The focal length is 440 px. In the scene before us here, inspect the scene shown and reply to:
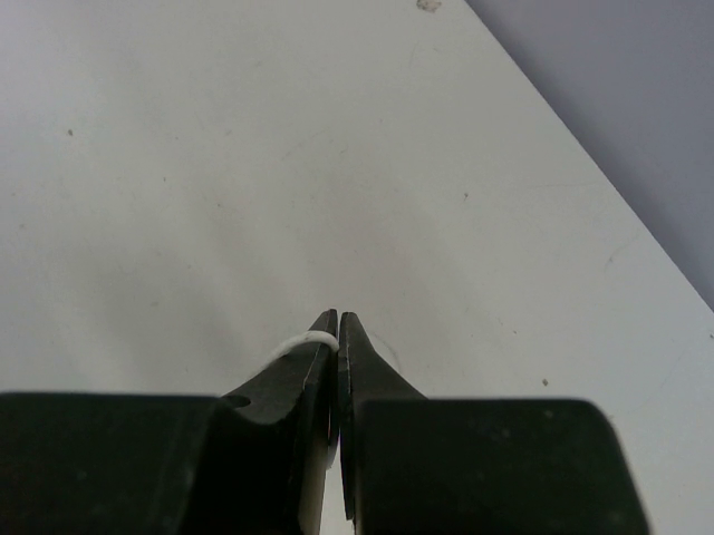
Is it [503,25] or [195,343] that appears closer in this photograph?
[195,343]

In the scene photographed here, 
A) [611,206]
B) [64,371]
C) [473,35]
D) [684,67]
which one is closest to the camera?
[64,371]

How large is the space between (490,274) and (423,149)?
0.16m

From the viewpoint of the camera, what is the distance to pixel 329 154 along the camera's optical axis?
46.5cm

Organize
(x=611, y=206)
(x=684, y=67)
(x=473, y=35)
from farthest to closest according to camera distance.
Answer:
(x=473, y=35)
(x=611, y=206)
(x=684, y=67)

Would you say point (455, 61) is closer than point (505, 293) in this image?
No

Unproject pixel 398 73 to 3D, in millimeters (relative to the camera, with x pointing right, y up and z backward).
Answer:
(48, 236, -509)

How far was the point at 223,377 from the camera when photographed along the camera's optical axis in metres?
0.39

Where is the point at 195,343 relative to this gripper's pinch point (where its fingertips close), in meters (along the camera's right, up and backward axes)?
(-0.139, -0.046, -0.241)

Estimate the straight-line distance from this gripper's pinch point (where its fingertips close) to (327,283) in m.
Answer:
0.28

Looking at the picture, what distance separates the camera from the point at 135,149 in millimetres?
437

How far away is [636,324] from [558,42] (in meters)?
0.33

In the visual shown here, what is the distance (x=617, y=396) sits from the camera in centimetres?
43.1

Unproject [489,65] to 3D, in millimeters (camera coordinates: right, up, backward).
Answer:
(161, 256, -531)

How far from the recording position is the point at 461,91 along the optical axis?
513mm

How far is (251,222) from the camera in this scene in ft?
1.42

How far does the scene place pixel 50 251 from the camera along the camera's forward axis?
1.300ft

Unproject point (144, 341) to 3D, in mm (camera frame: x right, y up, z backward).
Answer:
(-189, -60, -385)

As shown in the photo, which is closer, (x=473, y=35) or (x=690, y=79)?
(x=690, y=79)

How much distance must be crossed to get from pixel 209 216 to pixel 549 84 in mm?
430

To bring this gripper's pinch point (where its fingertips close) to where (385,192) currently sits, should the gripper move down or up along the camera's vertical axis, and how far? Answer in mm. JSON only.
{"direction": "up", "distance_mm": 103}

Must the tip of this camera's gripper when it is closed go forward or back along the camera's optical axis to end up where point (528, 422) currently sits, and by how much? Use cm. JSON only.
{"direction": "back", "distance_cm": 11.7}

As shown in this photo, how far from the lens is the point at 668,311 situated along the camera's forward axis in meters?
0.47

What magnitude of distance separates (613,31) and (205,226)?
1.481 feet

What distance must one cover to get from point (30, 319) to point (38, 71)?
0.859ft

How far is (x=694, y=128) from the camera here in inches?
16.31

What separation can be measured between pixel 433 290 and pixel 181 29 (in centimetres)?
40.2
